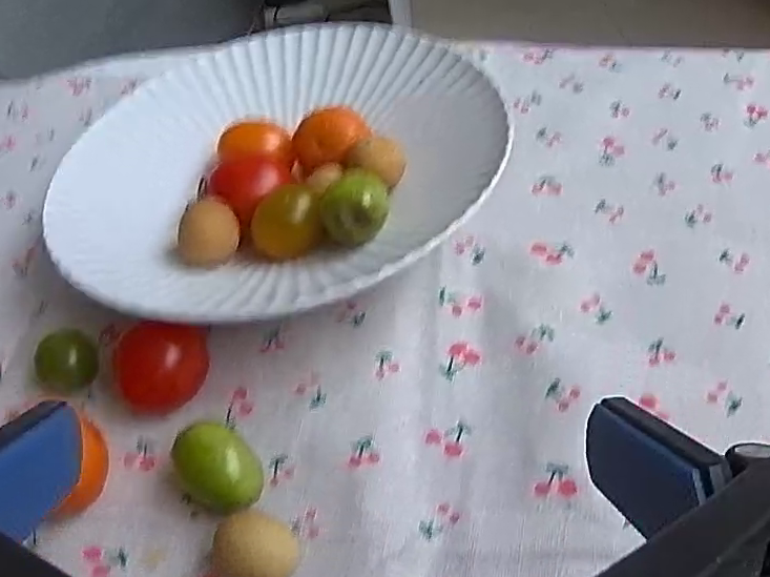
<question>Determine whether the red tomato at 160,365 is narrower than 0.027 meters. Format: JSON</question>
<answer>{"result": false}</answer>
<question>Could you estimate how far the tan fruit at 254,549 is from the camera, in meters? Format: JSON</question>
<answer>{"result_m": 0.219}</answer>
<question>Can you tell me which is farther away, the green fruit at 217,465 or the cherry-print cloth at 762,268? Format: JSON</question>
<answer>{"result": "cherry-print cloth"}</answer>
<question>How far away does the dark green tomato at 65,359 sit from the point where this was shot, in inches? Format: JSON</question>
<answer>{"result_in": 11.6}</answer>
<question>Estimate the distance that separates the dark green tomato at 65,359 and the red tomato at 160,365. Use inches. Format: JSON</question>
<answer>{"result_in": 1.9}</answer>
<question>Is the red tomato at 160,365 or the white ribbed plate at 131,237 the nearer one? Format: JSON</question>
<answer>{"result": "red tomato"}</answer>
